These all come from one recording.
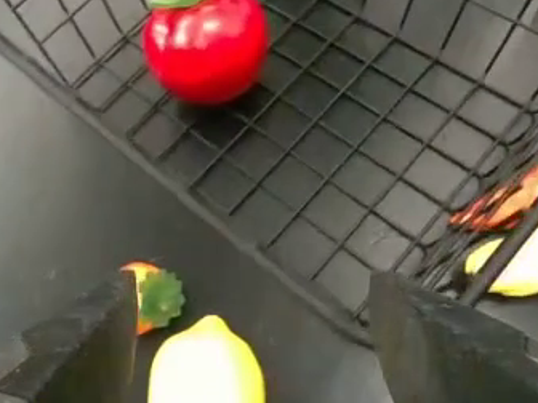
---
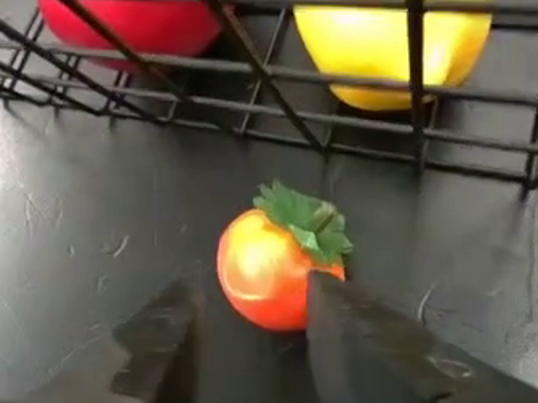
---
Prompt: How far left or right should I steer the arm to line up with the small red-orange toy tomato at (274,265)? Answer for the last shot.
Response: 0.005 meters to the right

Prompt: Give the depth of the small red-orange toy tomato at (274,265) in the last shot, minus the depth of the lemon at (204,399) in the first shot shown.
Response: -0.089 meters

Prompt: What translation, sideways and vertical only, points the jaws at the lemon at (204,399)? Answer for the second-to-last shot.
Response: 0.012 meters to the left, 0.092 meters down

